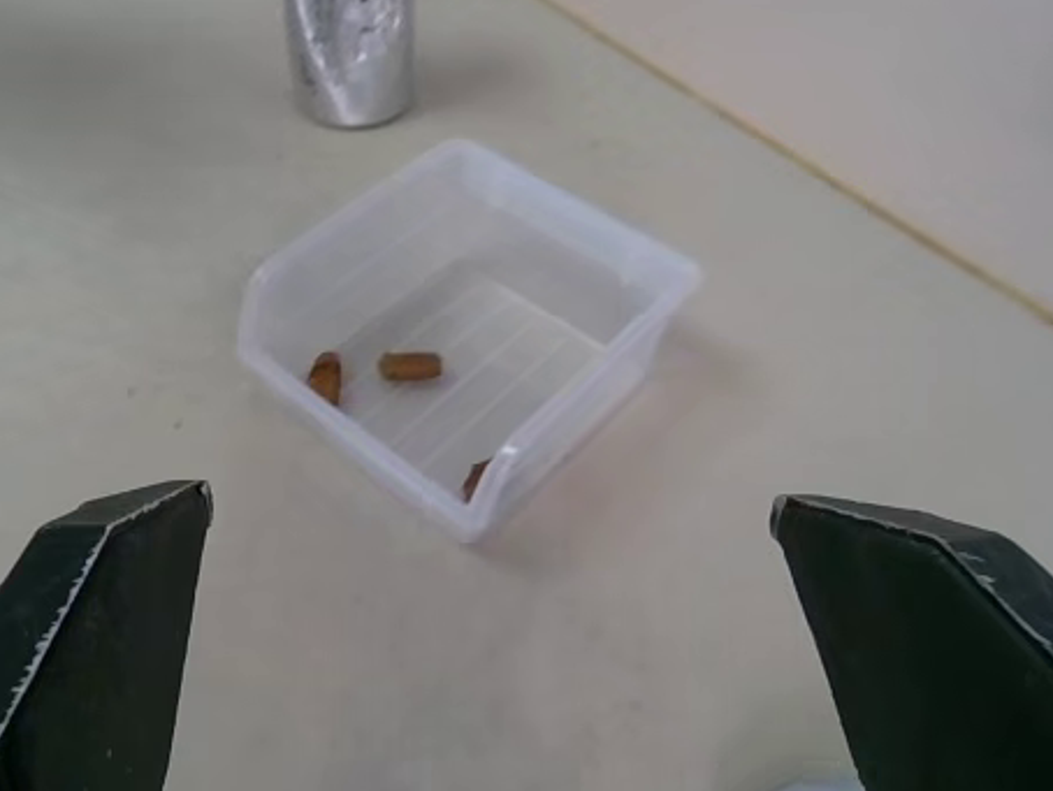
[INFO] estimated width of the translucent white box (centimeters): 10
